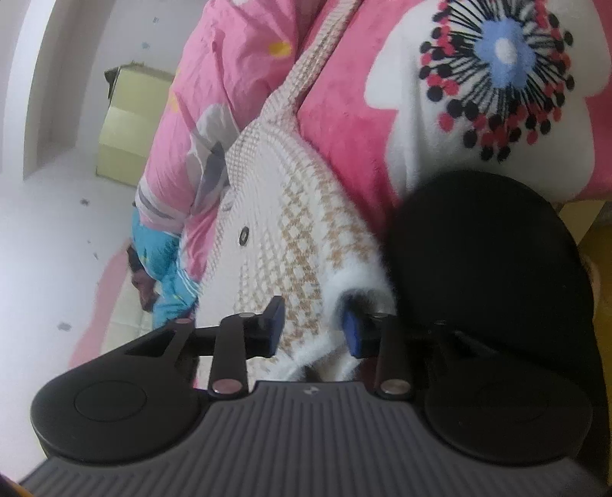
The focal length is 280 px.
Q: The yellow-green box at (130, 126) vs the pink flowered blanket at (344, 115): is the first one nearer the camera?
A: no
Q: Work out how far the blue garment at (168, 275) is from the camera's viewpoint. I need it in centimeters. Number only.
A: 111.3
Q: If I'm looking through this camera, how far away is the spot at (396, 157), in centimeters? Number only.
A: 17.6
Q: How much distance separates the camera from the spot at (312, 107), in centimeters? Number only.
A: 33.7
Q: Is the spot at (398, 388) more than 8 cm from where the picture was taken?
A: no
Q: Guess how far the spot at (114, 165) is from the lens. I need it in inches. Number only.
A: 83.3
